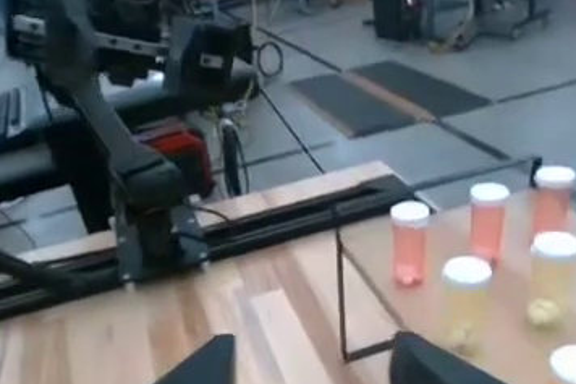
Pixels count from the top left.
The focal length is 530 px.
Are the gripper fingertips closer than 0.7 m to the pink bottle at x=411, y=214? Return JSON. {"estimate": true}
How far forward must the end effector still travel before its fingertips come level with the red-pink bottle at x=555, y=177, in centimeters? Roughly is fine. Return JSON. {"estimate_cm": 28}
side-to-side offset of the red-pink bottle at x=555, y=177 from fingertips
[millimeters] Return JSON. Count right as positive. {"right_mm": 202}
